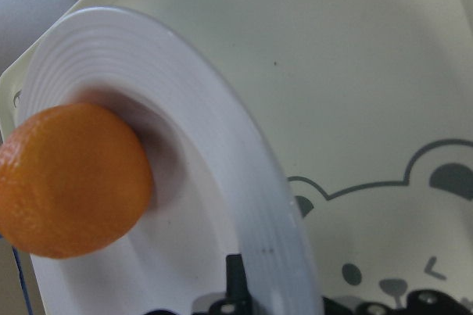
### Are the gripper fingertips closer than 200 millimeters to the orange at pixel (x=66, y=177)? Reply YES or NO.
YES

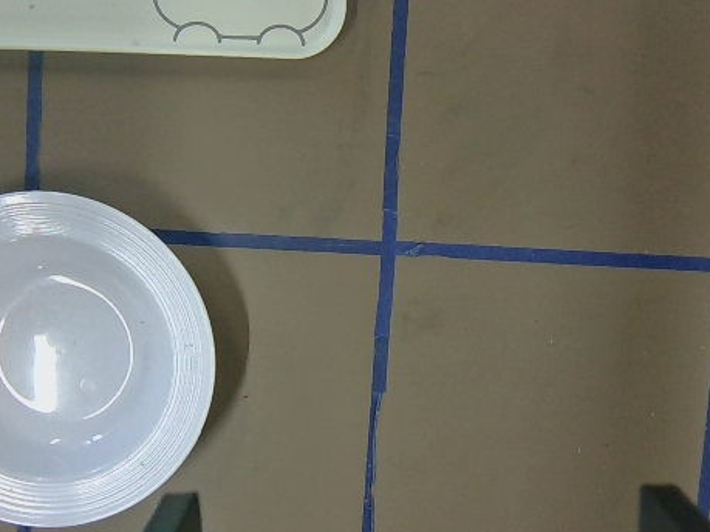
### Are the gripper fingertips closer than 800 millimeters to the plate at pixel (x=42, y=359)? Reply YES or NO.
YES

